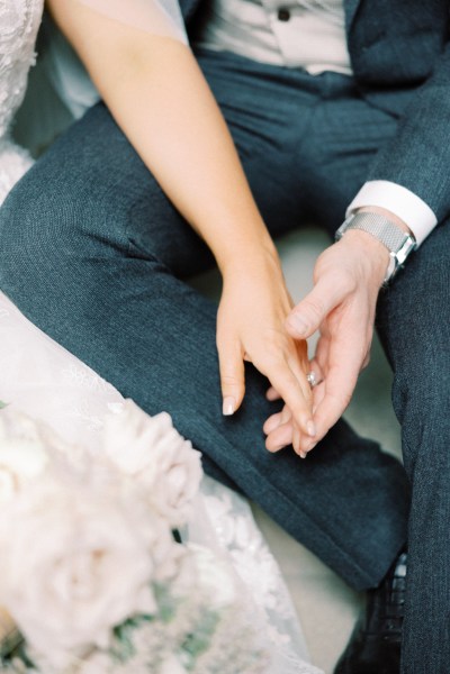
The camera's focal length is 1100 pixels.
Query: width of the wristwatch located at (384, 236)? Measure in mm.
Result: 63 millimetres
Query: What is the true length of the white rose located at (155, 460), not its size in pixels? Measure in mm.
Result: 75 millimetres
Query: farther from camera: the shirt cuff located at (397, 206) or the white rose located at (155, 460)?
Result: the shirt cuff
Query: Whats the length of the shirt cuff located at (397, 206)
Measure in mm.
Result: 76 millimetres
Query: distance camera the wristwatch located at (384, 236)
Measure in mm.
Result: 994 millimetres
